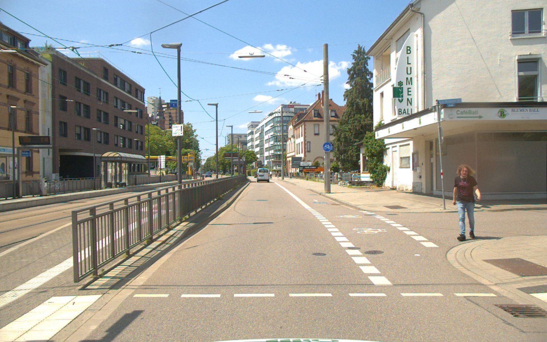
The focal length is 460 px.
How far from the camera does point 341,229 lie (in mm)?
11599

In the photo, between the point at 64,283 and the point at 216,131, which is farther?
the point at 216,131

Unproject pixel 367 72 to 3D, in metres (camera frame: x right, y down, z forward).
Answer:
(10.93, -11.13, 56.27)

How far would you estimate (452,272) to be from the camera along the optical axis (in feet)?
22.8

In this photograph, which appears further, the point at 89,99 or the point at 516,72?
the point at 89,99

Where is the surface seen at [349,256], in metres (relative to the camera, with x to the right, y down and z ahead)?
(1.26, 1.47, 8.04)

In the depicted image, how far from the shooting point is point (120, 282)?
20.0ft

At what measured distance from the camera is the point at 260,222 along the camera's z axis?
1323 centimetres

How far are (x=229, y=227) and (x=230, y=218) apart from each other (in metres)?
2.65

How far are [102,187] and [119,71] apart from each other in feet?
136

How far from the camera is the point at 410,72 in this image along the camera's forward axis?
25.7 m

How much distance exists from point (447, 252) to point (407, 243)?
0.98 metres

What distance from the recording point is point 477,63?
81.2 ft

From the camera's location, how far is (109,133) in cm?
6968

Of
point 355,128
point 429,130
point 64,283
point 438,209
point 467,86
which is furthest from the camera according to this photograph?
point 355,128

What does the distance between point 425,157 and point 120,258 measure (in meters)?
20.4

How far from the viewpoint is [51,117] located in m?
51.4

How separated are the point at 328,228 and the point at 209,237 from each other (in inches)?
120

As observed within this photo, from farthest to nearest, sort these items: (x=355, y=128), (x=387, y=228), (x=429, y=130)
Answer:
(x=355, y=128) → (x=429, y=130) → (x=387, y=228)

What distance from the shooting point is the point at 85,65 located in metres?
66.8

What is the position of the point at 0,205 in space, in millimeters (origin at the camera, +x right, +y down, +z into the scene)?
(-11747, 1505, 19504)

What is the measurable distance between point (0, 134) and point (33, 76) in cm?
872
